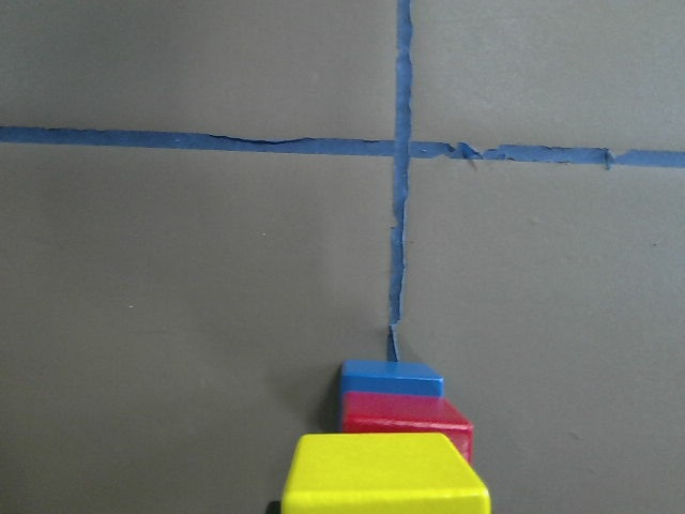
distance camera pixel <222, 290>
29.2 cm
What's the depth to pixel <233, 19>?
30.3 cm
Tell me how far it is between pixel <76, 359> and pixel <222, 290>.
9.3 cm
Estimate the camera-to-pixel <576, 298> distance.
29.4 cm
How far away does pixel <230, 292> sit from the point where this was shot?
29.2 cm
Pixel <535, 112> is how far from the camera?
30.1 cm
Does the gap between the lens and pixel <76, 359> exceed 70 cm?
no
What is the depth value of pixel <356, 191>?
29.7 cm
